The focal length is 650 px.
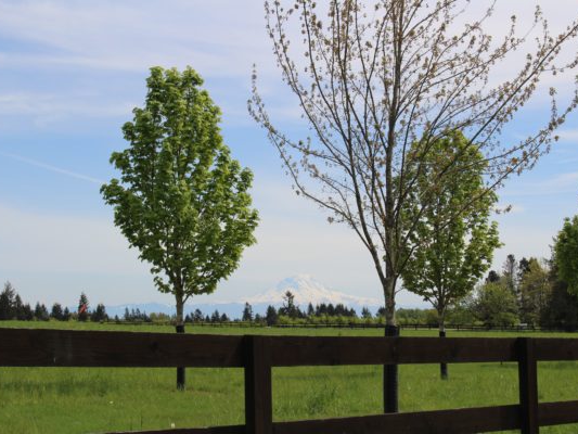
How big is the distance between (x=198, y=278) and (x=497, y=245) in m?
10.4

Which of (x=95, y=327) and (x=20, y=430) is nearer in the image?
(x=20, y=430)

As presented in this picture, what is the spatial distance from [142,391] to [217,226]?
518 cm

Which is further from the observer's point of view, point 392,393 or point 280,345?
point 392,393

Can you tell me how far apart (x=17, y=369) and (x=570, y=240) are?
24.6 meters

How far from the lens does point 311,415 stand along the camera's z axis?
1374 centimetres

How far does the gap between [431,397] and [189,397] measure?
6.57 metres

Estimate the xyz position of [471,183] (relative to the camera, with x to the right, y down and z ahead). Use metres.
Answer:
(5.63, -1.02, 20.07)

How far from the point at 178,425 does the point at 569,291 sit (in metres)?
25.7

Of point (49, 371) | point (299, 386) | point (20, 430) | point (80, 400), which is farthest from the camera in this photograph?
point (49, 371)

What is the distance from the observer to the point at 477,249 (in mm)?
22093

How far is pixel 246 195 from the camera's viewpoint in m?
19.9

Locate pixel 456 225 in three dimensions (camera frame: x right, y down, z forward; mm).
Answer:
(5629, 274, 21896)

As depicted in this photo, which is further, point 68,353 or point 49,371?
point 49,371

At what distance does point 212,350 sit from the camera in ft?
14.8

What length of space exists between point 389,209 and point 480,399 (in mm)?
9363

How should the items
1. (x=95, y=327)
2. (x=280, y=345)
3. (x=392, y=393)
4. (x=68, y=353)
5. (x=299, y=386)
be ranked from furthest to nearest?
1. (x=95, y=327)
2. (x=299, y=386)
3. (x=392, y=393)
4. (x=280, y=345)
5. (x=68, y=353)

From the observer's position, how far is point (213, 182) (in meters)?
19.2

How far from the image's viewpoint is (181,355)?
4396 mm

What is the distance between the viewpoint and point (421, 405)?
16.3 metres

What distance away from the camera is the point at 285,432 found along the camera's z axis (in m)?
4.77

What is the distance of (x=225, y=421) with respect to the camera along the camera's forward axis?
12408 mm

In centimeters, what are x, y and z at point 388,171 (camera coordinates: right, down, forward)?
(156, -71, 1018)
